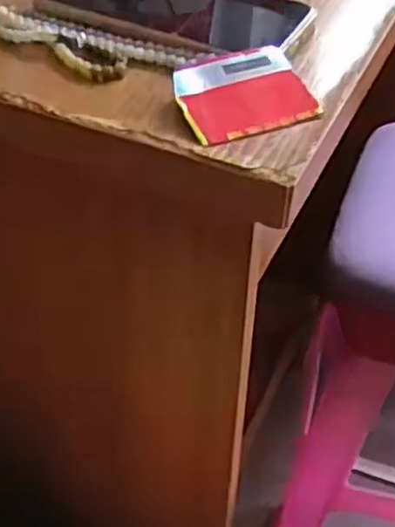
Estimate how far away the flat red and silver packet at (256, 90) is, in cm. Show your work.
Edges: (181, 111), (301, 78)
True span ≈ 5.8 cm
Span in pixels = √((301 - 181)² + (111 - 78)²) = 124 px
Focal length ≈ 700 px
Distance from the camera = focal length · true span / span in pixels = 700 · 5.8 / 124 = 32.7 cm
